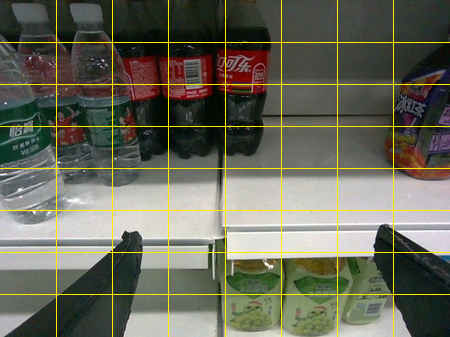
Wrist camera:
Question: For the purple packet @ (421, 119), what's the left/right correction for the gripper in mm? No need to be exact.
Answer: 234 millimetres to the right

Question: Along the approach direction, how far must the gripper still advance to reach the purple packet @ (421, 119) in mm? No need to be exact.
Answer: About 278 millimetres

